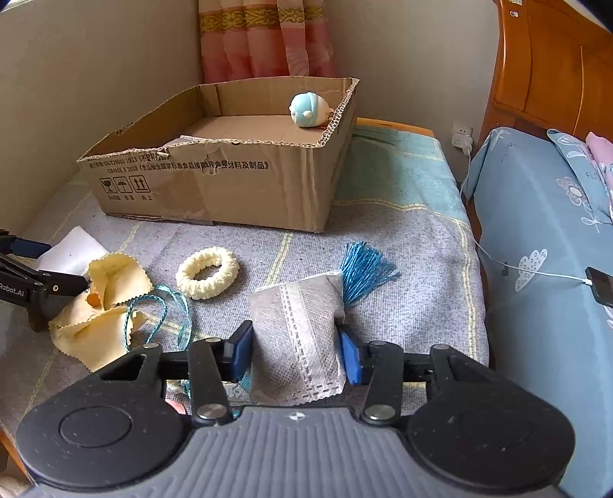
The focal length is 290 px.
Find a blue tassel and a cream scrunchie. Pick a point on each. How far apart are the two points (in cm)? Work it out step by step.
Blue tassel: pixel (364, 268), depth ≈ 19.9 cm
Cream scrunchie: pixel (213, 256), depth ≈ 21.2 cm
Gap across the image ≈ 11.2 cm
Depth gap = 21.2 − 19.9 = 1.3 cm
Straight-line distance = √(gap across the image² + depth gap²) = √(11.2² + 1.3²) = 11.3 cm
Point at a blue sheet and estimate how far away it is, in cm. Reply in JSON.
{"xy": [537, 308], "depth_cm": 42.6}
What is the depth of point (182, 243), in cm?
23.8
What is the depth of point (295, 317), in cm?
13.2
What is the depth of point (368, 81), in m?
0.924
